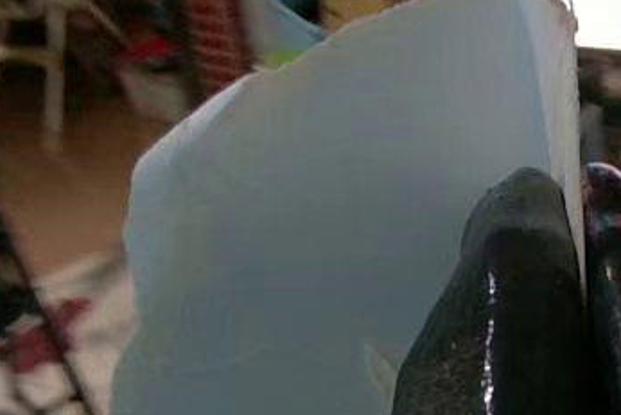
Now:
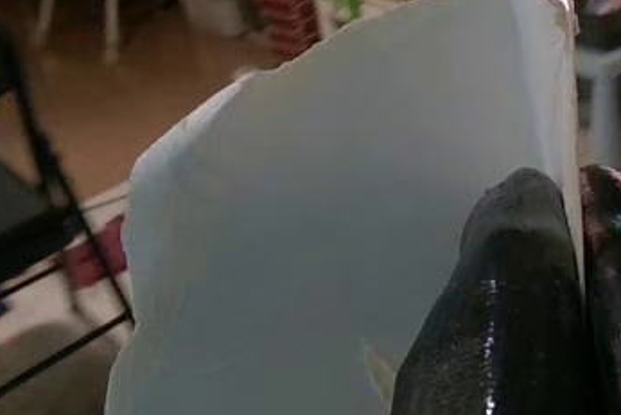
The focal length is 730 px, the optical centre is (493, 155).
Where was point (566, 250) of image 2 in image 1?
on the gripper
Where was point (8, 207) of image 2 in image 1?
out of view
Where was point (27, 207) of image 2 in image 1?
out of view
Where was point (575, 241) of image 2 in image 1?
on the gripper
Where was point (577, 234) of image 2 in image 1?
on the gripper
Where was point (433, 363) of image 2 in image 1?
on the gripper
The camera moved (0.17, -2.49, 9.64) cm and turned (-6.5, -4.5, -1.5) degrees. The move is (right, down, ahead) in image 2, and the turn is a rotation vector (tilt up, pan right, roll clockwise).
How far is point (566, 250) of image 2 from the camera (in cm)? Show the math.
Match in image 1: it moves with the camera, so can't triangulate
Estimated depth ≈ 7.0 cm
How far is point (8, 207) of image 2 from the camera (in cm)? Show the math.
Match in image 1: out of view, so can't triangulate
Estimated depth ≈ 101.6 cm
